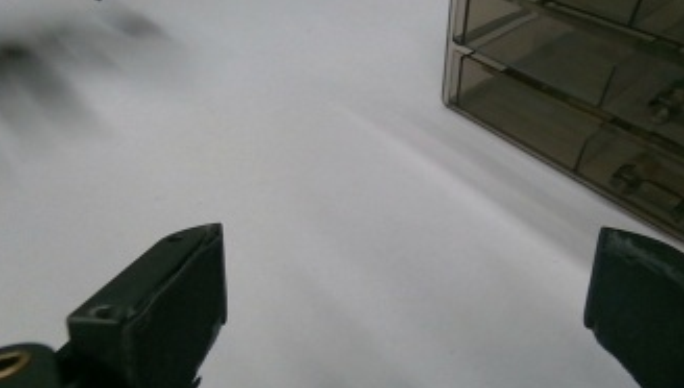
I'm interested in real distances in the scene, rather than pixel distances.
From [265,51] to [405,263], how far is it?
197 millimetres

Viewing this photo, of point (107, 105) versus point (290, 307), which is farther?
point (107, 105)

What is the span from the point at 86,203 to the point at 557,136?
227 mm

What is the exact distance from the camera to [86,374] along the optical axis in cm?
6.2

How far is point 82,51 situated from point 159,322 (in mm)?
342

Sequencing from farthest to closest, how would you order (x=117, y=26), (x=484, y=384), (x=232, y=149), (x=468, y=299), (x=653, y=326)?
1. (x=117, y=26)
2. (x=232, y=149)
3. (x=468, y=299)
4. (x=484, y=384)
5. (x=653, y=326)

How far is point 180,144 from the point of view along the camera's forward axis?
0.252m

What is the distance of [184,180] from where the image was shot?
0.232 metres

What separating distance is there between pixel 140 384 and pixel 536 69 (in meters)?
0.190

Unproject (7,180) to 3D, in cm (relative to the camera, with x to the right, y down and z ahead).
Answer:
(-17.7, -0.7, 24.7)

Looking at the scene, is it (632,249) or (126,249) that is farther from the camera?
(126,249)

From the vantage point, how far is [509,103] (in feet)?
0.704

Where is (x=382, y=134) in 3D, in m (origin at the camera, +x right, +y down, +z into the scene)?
(0.022, -0.031, 0.240)

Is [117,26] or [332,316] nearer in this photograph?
[332,316]

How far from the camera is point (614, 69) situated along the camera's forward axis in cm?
16.8

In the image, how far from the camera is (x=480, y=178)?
21.2 centimetres

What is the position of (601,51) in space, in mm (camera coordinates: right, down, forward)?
(98, -54, 168)

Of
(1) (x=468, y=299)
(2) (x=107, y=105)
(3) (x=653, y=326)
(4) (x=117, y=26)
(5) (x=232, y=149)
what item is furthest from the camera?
(4) (x=117, y=26)

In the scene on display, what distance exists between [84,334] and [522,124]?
7.95 inches

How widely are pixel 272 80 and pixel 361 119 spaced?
0.238ft

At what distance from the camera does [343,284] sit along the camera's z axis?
179 millimetres

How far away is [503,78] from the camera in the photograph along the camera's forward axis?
0.691 ft

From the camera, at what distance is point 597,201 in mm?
195
